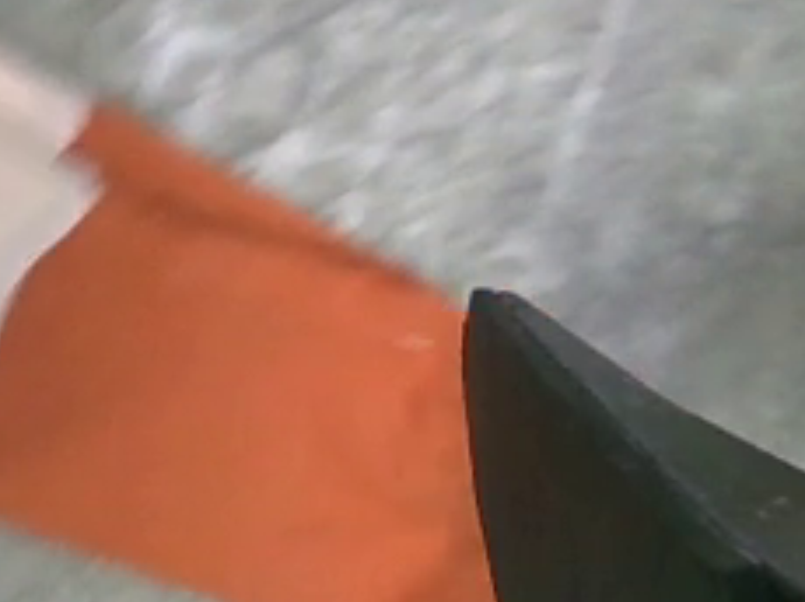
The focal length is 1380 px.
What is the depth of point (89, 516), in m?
0.290
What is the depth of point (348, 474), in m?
0.336
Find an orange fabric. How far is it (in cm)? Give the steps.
Position in the image: (218, 397)
Edges: (188, 586), (346, 239)
Span in the image = sqrt((346 - 188)^2 + (586 - 239)^2) = 381 px
True span ≈ 8.8 cm
Depth = focal length * true span / span in the image = 1380 * 8.8 / 381 = 31.9 cm
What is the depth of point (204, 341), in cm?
28.7
